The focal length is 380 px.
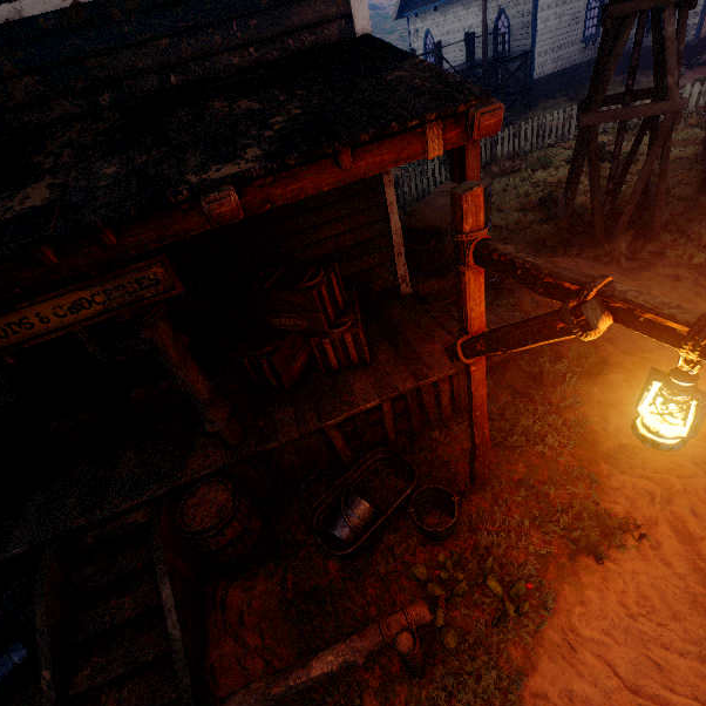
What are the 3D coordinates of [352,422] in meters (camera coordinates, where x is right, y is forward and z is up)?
(0.00, 4.62, -0.86)

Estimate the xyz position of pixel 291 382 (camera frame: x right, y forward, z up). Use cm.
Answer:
(-79, 487, -39)

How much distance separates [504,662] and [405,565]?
113cm

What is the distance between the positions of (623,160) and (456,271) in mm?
11954

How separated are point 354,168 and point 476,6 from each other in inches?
964

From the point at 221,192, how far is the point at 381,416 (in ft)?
10.5

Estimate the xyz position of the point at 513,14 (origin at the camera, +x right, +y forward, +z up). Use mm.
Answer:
(7752, 18146, 16357)

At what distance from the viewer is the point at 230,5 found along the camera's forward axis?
3646 mm

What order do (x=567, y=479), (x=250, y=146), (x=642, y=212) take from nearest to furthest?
(x=250, y=146)
(x=567, y=479)
(x=642, y=212)

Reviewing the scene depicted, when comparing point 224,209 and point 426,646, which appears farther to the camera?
point 426,646

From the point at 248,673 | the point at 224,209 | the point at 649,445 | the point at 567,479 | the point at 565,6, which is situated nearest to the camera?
the point at 649,445

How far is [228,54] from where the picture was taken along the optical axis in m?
3.84

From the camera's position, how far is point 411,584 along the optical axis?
3.75 meters

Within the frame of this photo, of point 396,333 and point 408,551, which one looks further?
point 396,333

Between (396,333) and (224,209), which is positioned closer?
(224,209)

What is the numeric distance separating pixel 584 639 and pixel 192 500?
3857mm

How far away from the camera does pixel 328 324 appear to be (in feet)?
15.2

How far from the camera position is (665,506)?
376 cm

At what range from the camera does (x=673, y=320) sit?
1.54 m

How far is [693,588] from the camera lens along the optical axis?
321cm

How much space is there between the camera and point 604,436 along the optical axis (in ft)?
14.7

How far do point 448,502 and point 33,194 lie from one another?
453 centimetres

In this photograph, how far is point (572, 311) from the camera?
1.82m
